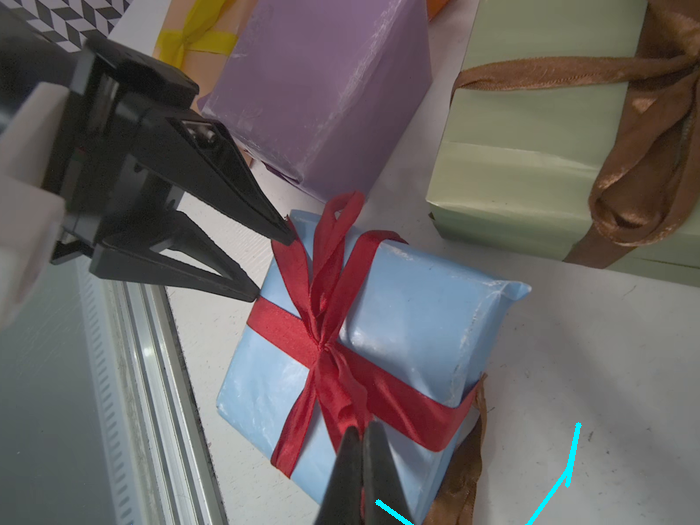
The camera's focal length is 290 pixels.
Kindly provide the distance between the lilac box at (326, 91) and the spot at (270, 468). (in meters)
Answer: roughly 0.271 m
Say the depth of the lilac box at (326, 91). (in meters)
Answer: roughly 0.194 m
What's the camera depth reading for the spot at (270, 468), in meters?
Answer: roughly 0.236 m
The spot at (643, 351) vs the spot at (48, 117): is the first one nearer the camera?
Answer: nope
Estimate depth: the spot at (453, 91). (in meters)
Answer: roughly 0.182 m
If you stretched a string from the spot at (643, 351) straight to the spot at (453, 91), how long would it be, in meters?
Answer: roughly 0.177 m
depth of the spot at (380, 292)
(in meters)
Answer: roughly 0.148 m
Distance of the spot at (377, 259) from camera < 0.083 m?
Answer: nope
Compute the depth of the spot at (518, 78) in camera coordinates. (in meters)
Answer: roughly 0.163 m
